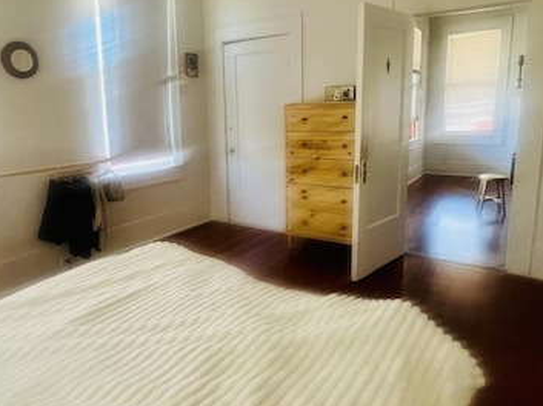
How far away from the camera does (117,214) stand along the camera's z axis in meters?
2.96

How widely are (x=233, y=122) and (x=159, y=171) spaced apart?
92 centimetres

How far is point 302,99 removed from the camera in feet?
10.7

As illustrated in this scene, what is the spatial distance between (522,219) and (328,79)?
1739mm

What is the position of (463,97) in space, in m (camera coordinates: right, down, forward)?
(2.92, -1.68, 5.89)

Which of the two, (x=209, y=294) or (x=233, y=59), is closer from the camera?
(x=209, y=294)

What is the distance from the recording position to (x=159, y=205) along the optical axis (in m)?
3.36

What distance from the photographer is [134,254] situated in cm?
148

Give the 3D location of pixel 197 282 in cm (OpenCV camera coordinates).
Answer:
(-27, 27, 127)

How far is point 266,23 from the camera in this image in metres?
3.23

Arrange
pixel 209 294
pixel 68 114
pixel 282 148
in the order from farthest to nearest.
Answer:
pixel 282 148 → pixel 68 114 → pixel 209 294

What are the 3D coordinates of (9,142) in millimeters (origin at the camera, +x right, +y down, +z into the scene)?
(-1698, -399, 2160)

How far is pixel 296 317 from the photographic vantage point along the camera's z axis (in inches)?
44.0

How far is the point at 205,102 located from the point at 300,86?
3.47 feet

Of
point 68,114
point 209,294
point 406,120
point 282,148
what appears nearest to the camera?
point 209,294

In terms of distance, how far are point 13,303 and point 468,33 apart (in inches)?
258

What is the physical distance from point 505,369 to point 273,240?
6.49 ft

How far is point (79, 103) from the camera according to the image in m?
2.50

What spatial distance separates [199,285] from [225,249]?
197 centimetres

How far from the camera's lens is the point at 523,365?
74.0 inches

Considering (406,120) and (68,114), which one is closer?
(68,114)

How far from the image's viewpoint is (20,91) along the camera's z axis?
2.16 m

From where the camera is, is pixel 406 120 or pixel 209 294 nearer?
pixel 209 294
